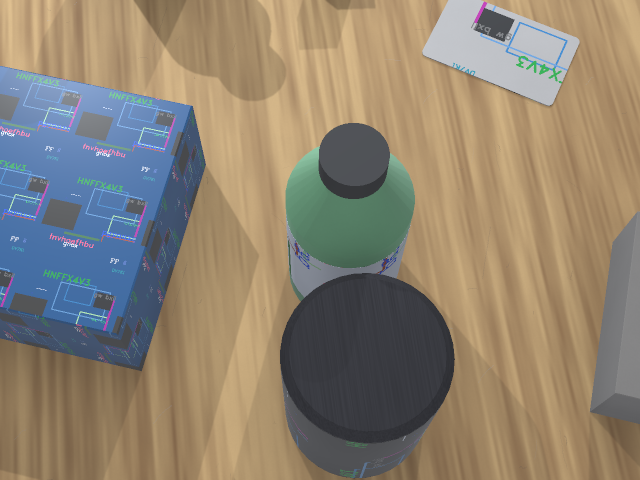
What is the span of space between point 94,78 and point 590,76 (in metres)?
0.304

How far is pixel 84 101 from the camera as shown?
0.480 meters

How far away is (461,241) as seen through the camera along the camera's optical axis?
52.6cm

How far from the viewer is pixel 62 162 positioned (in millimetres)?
466

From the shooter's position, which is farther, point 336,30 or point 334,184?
point 336,30

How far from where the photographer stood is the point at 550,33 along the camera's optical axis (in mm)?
580

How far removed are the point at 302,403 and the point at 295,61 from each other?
0.853 feet

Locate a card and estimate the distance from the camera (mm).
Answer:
(502, 48), 575 mm

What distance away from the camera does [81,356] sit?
495 mm

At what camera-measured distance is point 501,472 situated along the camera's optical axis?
478 mm

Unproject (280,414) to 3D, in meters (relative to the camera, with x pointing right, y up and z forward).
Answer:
(-0.021, -0.092, 0.488)

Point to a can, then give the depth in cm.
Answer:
(364,372), 38.4 cm

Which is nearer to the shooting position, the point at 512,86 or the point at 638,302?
the point at 638,302

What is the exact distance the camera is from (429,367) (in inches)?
15.18

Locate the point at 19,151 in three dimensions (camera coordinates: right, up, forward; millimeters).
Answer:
(-152, 45, 468)

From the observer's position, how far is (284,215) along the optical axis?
53.1cm

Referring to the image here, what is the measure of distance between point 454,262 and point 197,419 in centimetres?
16.6

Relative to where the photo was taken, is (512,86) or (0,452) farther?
(512,86)

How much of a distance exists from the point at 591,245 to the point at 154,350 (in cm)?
25.2
